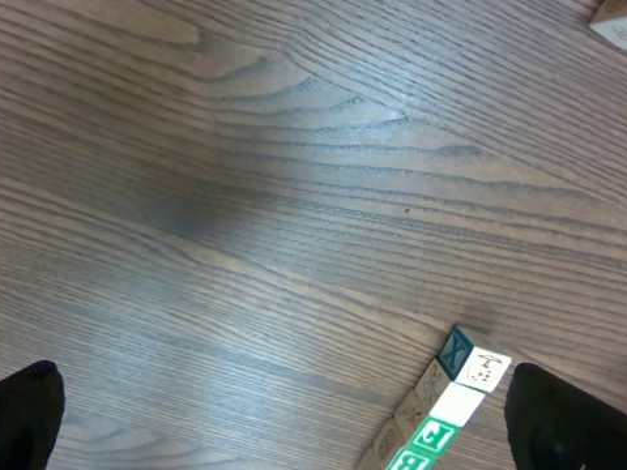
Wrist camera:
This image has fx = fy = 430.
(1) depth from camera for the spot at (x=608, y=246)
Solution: 31.5 centimeters
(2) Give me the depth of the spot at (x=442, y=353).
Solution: 31.9 centimeters
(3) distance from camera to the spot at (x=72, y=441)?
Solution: 30.7 centimeters
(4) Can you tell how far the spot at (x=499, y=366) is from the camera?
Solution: 29.8 centimeters
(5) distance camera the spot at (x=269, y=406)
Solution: 32.0 centimeters
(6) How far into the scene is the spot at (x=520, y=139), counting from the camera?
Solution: 28.2 centimeters
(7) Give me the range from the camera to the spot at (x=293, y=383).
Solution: 31.6 centimeters
